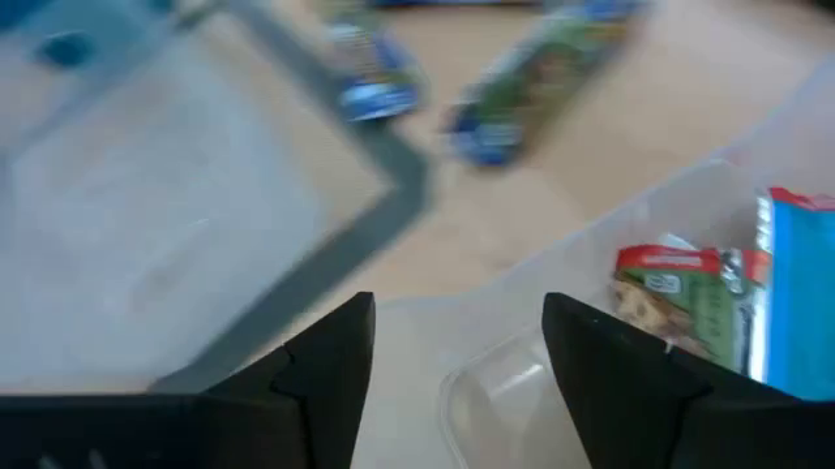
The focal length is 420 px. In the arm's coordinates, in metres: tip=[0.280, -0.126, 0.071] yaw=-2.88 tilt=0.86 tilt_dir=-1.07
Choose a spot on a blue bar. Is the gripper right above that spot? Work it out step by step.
Blue bar: at (796, 300)
Spot straight below the gripper: (492, 364)
Error right in the picture ≈ 0.088 m
Error up in the picture ≈ 0.004 m
Picture right, in the arm's axes = (cos(yaw), sin(yaw)) = (cos(-2.88), sin(-2.88)) = (-0.966, -0.259)
Picture up, in the arm's axes = (-sin(yaw), cos(yaw)) = (0.259, -0.966)
Move = error right × picture right + error up × picture up = 0.088 × (-0.966, -0.259) + 0.004 × (0.259, -0.966) = (-0.084, -0.027) m
Goal = tip + move = (0.280, -0.126) + (-0.084, -0.027) = (0.196, -0.153) m
Length of the move = √((-0.084)² + (-0.027)²) = 0.088 m
Lined up (within 0.02 m)? 0.088 ≥ 0.02, so no
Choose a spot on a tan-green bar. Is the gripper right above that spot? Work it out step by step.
Tan-green bar: at (672, 293)
Spot straight below the gripper: (492, 364)
Error right in the picture ≈ 0.059 m
Error up in the picture ≈ 0.009 m
Picture right, in the arm's axes = (cos(yaw), sin(yaw)) = (cos(-2.88), sin(-2.88)) = (-0.966, -0.259)
Picture up, in the arm's axes = (-sin(yaw), cos(yaw)) = (0.259, -0.966)
Move = error right × picture right + error up × picture up = 0.059 × (-0.966, -0.259) + 0.009 × (0.259, -0.966) = (-0.055, -0.024) m
Goal = tip + move = (0.280, -0.126) + (-0.055, -0.024) = (0.225, -0.150) m
Length of the move = √((-0.055)² + (-0.024)²) = 0.060 m
Lined up (within 0.02 m)? 0.060 ≥ 0.02, so no
